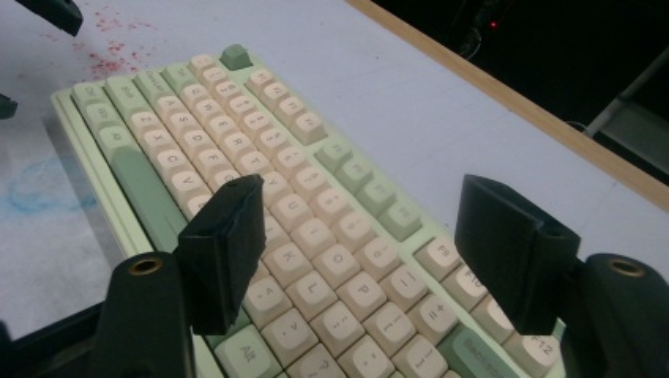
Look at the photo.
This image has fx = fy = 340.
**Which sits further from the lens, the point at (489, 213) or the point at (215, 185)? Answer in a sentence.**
Comparing the point at (489, 213) and the point at (215, 185), the more distant object is the point at (215, 185).

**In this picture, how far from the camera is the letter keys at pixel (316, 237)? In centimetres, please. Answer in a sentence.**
The picture puts the letter keys at pixel (316, 237) at a depth of 17.1 centimetres.

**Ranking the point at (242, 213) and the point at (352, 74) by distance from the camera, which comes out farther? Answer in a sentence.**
In terms of distance to the camera, between the point at (242, 213) and the point at (352, 74) the larger belongs to the point at (352, 74).

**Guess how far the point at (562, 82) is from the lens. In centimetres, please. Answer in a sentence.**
The range from the camera to the point at (562, 82) is 143.6 centimetres.

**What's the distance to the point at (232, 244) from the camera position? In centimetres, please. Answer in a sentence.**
The point at (232, 244) is at a depth of 7.3 centimetres.

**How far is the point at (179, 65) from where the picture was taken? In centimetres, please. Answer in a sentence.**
The estimated depth of the point at (179, 65) from the camera is 24.3 centimetres.

